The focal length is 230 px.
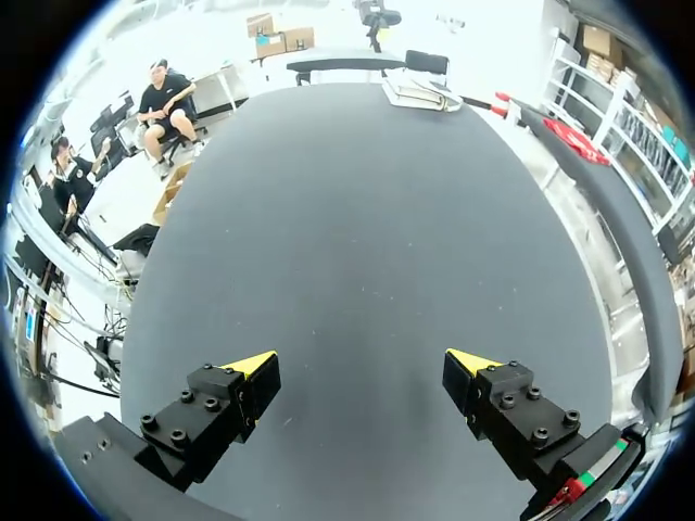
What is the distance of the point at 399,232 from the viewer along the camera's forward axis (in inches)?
10.09

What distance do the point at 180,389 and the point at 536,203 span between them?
1.887ft

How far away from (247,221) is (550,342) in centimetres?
40.0

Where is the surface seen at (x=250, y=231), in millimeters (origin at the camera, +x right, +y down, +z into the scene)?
(-132, -46, 252)

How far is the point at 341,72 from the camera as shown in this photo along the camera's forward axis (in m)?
1.852

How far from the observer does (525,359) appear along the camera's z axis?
0.185 m

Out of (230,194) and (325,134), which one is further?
(325,134)

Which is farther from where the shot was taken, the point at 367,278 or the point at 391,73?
the point at 391,73

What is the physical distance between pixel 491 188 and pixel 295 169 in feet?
1.012

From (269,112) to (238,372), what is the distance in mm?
588

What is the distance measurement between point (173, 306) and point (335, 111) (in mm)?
486

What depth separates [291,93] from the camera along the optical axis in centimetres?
51.1

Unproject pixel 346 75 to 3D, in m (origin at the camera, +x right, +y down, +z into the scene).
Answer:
(-0.149, -2.172, 1.884)

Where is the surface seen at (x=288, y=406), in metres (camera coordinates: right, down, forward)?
(-0.062, 0.117, 0.165)

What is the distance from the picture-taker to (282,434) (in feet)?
0.497

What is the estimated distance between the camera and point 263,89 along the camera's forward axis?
1.687m

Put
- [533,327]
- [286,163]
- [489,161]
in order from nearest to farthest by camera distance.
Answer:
[533,327]
[286,163]
[489,161]

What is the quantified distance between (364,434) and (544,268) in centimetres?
30.0

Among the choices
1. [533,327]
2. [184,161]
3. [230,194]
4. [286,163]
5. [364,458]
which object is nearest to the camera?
[364,458]

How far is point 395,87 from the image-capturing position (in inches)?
17.05

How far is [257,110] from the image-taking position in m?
0.454

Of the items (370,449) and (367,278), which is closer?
(370,449)

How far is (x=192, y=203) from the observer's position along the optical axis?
279 mm
